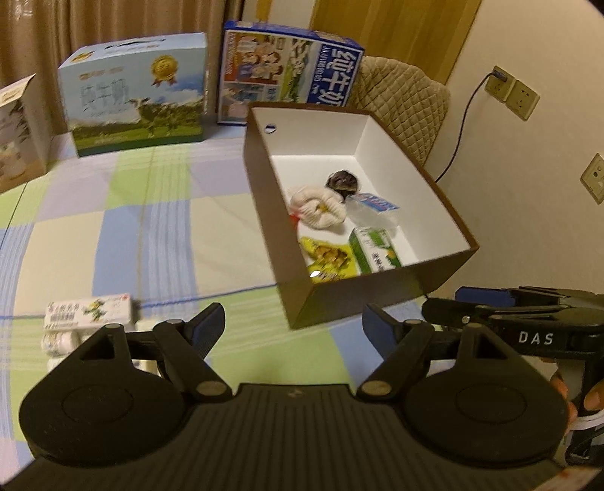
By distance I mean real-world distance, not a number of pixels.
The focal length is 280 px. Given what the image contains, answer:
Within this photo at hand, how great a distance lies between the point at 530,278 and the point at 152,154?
980mm

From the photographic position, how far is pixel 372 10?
0.48 meters

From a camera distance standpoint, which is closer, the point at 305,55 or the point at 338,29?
the point at 305,55

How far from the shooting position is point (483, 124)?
0.65 metres

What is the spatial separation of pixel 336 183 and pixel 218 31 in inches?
42.56

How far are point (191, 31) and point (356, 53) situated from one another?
38.71 inches

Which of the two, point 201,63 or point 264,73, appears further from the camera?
point 264,73

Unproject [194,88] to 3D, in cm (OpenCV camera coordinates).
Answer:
(-17.8, -26.7, 42.2)

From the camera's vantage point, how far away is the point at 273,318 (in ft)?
1.09

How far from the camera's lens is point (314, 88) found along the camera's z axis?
528 mm

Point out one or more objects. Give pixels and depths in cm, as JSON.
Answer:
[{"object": "small white medicine box", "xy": [89, 312], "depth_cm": 25.6}, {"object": "green-white carton", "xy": [372, 249], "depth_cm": 39.1}, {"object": "yellow snack bag", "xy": [330, 261], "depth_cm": 38.2}]

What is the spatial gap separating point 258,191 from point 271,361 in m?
0.24

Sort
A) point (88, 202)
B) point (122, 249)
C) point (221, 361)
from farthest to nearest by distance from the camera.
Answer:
point (88, 202) → point (122, 249) → point (221, 361)

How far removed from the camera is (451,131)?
0.76m

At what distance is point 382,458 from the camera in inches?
1.50

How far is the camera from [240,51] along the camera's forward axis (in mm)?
440

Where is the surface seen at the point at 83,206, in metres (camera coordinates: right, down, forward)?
(-0.347, -0.055, 0.365)

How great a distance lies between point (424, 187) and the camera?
40.6 centimetres
